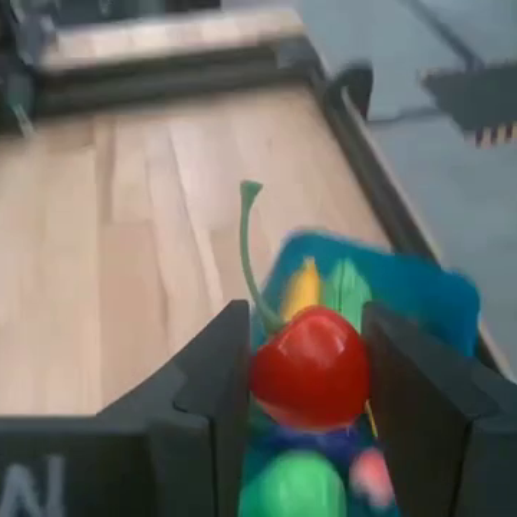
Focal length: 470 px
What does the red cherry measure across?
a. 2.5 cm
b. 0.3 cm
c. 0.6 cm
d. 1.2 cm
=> a. 2.5 cm
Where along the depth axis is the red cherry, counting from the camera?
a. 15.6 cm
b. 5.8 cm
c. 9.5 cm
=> c. 9.5 cm
